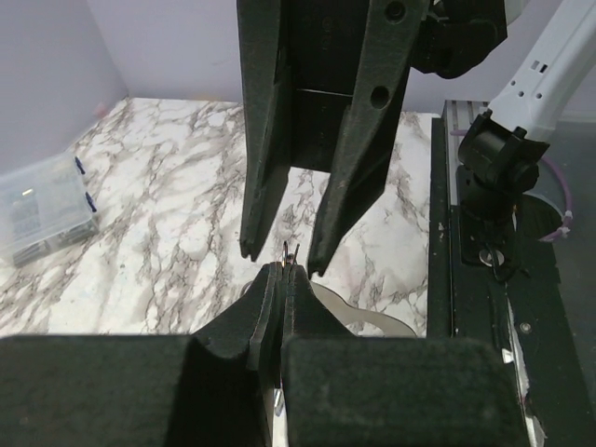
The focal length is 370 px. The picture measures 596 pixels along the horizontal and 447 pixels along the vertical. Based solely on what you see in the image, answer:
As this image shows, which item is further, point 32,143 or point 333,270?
point 32,143

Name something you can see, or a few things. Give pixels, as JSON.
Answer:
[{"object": "clear plastic compartment box", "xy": [42, 209]}, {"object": "pale perforated silvery band", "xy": [365, 318]}]

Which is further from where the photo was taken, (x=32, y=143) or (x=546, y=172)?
(x=32, y=143)

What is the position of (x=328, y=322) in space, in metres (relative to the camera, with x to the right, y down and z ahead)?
(0.006, 0.023, 0.087)

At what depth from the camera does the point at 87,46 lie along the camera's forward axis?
30.03 inches

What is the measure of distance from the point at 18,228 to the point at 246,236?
0.54 m

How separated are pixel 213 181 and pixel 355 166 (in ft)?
1.66

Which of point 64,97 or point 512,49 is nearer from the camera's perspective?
point 512,49

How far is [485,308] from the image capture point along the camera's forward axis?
0.43 m

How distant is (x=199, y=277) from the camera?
493 mm

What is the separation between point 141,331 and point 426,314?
0.35 m

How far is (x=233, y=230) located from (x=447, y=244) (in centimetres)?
30.7

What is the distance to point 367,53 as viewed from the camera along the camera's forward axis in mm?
149

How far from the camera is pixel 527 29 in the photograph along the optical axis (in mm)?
609

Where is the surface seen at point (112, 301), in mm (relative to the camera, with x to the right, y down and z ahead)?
(-250, 97, 479)

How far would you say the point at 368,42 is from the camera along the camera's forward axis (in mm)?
147

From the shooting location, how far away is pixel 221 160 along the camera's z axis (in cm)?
66.8

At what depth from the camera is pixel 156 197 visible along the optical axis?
611mm
